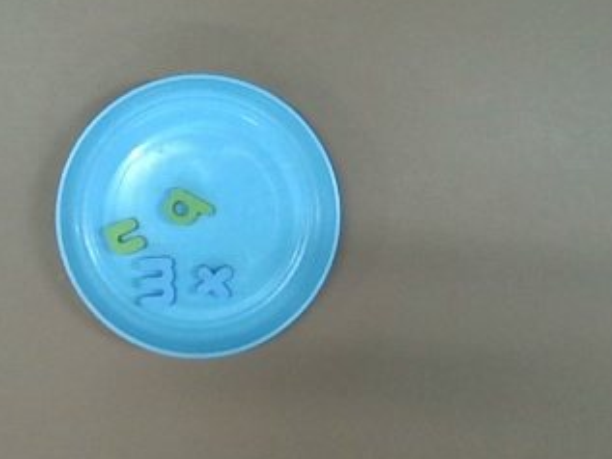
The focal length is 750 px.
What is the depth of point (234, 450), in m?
0.58
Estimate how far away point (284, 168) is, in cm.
54.3
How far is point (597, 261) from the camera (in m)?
0.58
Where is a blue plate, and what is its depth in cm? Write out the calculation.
Pixel: (197, 216)
Edges: (98, 316), (299, 115)
Span in pixels = √((299 − 98)² + (316 − 115)²) = 284 px
Physical span ≈ 19.9 cm
Depth = focal length × physical span ÷ span in pixels = 750 × 19.9 ÷ 284 = 52.6 cm
